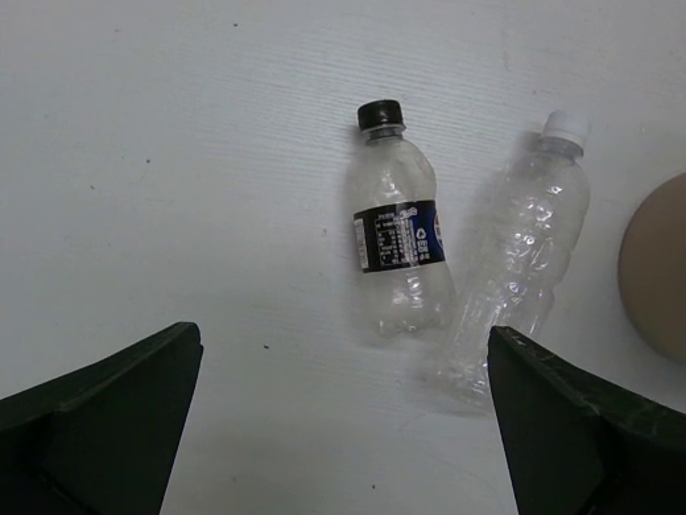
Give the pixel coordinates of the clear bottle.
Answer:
(517, 267)

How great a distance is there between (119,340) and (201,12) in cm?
24.0

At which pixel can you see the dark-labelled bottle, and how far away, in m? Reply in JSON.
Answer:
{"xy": [400, 240], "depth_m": 0.326}

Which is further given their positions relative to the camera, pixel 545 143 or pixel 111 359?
pixel 545 143

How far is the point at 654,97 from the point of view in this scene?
39.7cm

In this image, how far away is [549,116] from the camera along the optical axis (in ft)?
1.188

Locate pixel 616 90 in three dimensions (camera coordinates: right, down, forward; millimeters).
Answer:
(211, -129, 395)

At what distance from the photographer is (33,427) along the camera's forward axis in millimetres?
77

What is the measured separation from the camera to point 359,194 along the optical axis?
344 mm

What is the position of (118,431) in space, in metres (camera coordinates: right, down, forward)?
(-0.044, 0.034, 0.102)

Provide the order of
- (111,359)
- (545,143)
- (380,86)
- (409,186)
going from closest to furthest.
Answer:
(111,359)
(409,186)
(545,143)
(380,86)

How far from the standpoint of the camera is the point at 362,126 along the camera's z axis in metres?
0.351

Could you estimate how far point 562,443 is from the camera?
0.299 feet

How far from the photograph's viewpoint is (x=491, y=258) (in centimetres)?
34.8

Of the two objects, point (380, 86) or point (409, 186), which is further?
point (380, 86)

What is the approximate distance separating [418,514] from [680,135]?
360 millimetres

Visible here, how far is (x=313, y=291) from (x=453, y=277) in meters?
0.105

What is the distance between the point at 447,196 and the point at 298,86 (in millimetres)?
135

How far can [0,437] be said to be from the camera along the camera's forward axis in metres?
0.070
